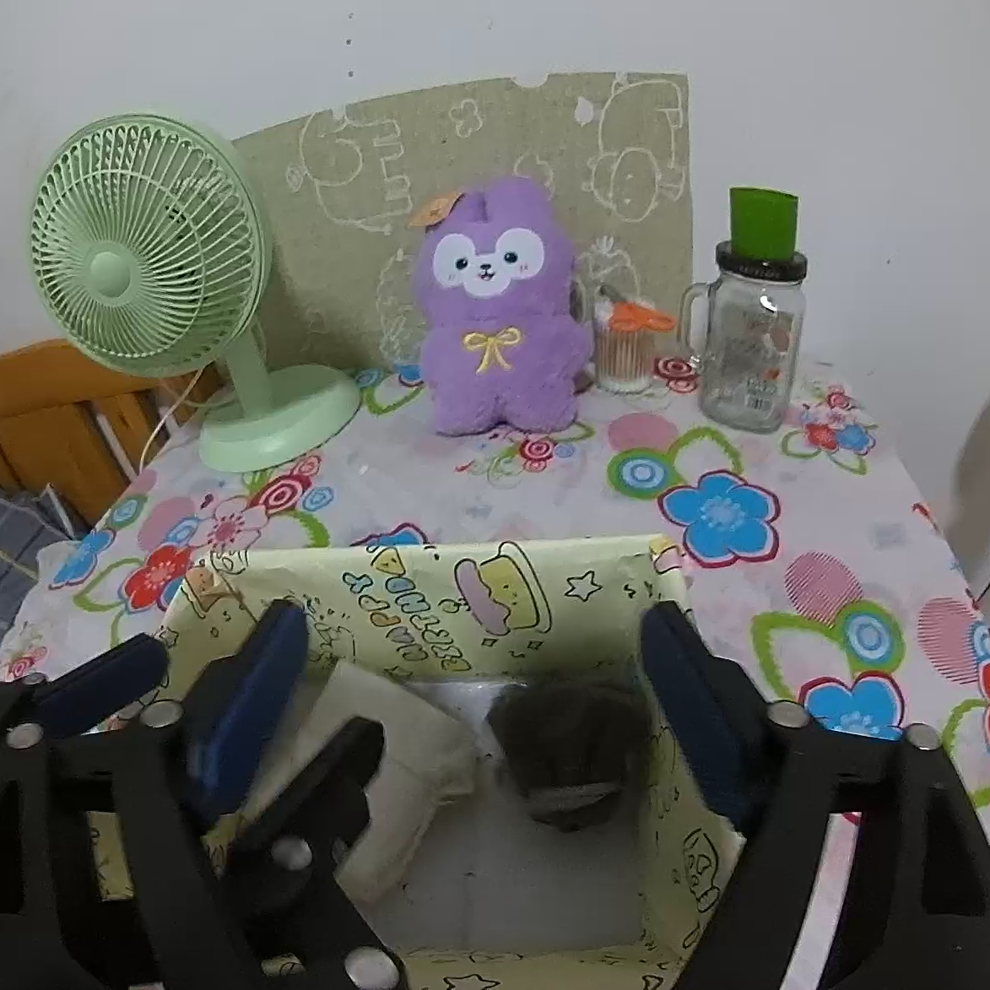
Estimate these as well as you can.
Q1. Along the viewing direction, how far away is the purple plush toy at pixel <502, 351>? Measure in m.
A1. It's about 0.387 m away.

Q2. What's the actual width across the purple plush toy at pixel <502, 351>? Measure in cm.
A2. Just about 11.8 cm.

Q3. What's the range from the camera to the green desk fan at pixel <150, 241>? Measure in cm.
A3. Around 27.2 cm.

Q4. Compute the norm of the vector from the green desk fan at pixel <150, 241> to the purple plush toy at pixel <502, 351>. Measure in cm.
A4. 27.0 cm

